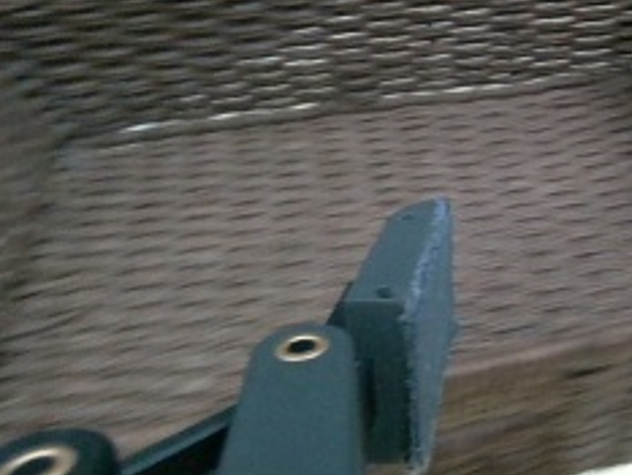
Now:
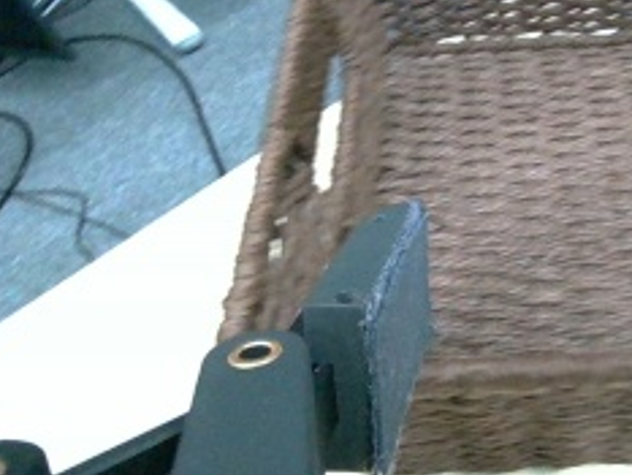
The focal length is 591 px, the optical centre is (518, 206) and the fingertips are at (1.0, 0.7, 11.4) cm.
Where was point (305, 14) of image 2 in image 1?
out of view
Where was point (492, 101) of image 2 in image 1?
[175, 186]
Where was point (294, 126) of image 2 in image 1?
out of view
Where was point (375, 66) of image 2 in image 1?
[16, 164]
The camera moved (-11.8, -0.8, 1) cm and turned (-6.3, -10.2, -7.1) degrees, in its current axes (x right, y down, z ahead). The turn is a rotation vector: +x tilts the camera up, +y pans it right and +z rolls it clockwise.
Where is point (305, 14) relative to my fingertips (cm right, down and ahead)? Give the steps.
Match in image 1: out of view, so can't triangulate
Depth ≈ 23.1 cm
Right of the camera = (x − centre x) × depth ÷ focal length = (305 − 518) × 23.1 ÷ 591 = -8.3 cm
Down from the camera = (y − centre y) × depth ÷ focal length = (14 − 206) × 23.1 ÷ 591 = -7.5 cm
Offset = (right, down, depth) − fingertips = (-8.3, -7.5, 23.1) − (1.0, 0.7, 11.4) = (-9.3, -8.2, 11.7) cm
Is that point where the fingertips would close? no
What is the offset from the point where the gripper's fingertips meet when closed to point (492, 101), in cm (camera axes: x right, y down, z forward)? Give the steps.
Match in image 1: (175, 186)
Lens distortion: small
Corrected for the turn = (175, 186) rotated by (6.3, 10.2, 7.1) degrees = (309, 91)
Shift in x = 309 − 492 = -183 px
Pixels from centre = 309 − 518 = -209 px
Depth = (focal length × move right − pixels from centre × move ahead) ÷ shift = (591 × (-11.8) − (-209) × 1) ÷ (-183) = (-6973.8 − (-209)) ÷ (-183) = -6764.8 ÷ (-183) = 37.0 cm
Right of the camera = (x − centre x) × depth ÷ focal length = (492 − 518) × 37.0 ÷ 591 = -1.6 cm
Down from the camera = (y − centre y) × depth ÷ focal length = (101 − 206) × 37.0 ÷ 591 = -6.6 cm
Offset = (right, down, depth) − fingertips = (-1.6, -6.6, 37.0) − (1.0, 0.7, 11.4) = (-2.6, -7.3, 25.6) cm
Is that point where the fingertips would close? no
